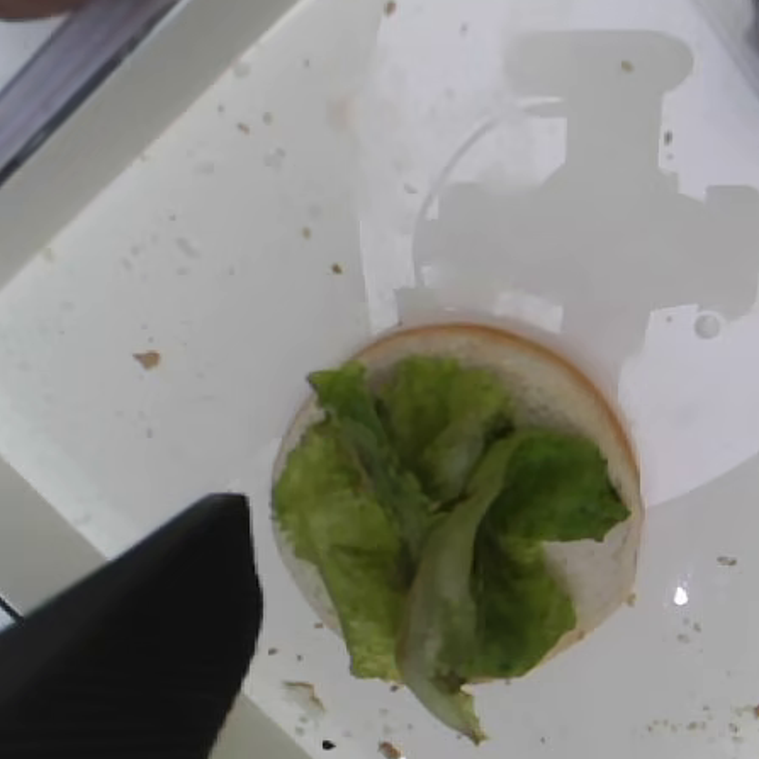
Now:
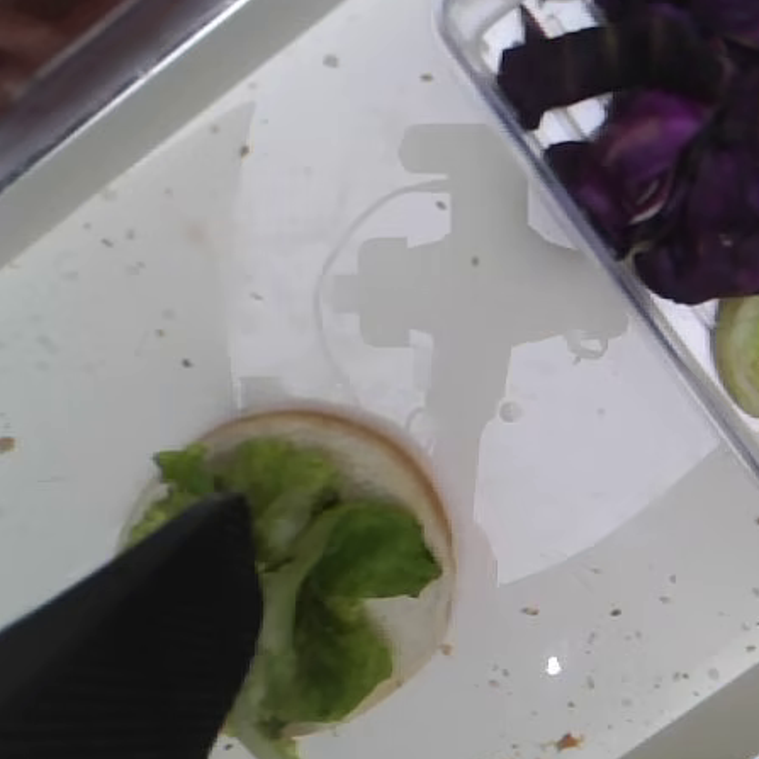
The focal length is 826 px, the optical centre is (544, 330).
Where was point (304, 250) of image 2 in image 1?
[464, 131]
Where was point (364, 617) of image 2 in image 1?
[541, 560]
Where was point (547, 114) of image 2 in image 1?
out of view
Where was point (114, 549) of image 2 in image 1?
[271, 471]
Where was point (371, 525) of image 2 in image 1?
[547, 457]
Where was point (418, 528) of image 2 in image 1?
[602, 463]
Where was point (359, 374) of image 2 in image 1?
[528, 281]
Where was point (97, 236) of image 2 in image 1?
[231, 120]
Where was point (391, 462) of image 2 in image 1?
[570, 384]
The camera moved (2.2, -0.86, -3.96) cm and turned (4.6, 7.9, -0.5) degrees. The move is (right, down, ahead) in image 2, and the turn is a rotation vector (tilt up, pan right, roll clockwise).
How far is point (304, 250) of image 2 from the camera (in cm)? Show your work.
Same point in image 1: (464, 131)
Lens distortion: small
With the camera's turn undone = (464, 131) rotated by (-4.6, -7.9, 0.5) degrees = (350, 195)
Parallax in y = 195 - 250 = -55 px
Pixels from centre = 195 - 330 = -135 px
Depth = (focal length * move down - pixels from centre * move ahead) / parallax = (826 * (-0.86) - (-135) * (-3.96)) / (-55) = (-710.36 - 534.6) / (-55) = -1244.96 / (-55) = 22.6 cm
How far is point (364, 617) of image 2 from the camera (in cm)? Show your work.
Same point in image 1: (541, 560)
Lens distortion: small
With the camera's turn undone = (541, 560) rotated by (-4.6, -7.9, 0.5) degrees = (422, 636)
Parallax in x = 422 - 364 = 58 px
Pixels from centre = 422 - 544 = -122 px
Depth = (focal length * move right - pixels from centre * move ahead) / parallax = (826 * 2.2 - (-122) * (-3.96)) / 58 = (1817.2 - 483.12) / 58 = 1334.08 / 58 = 23.0 cm
